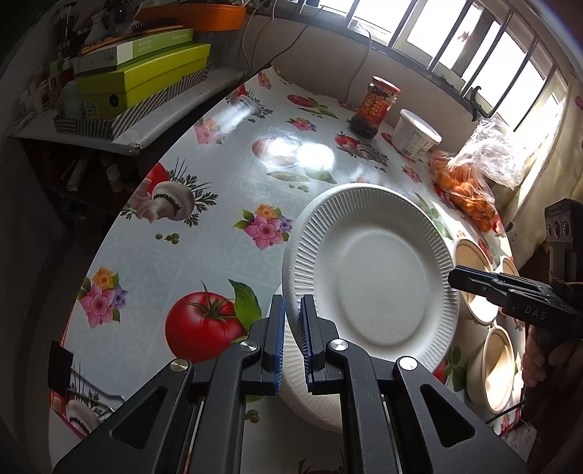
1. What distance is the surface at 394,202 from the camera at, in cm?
About 18.2 centimetres.
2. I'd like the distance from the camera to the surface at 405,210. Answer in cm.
About 18.5 centimetres.
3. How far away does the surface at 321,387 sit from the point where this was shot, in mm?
About 66 millimetres.
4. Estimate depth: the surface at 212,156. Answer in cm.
About 26.6 centimetres.
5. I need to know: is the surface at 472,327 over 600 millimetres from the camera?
No.
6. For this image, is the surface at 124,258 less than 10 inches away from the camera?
Yes.
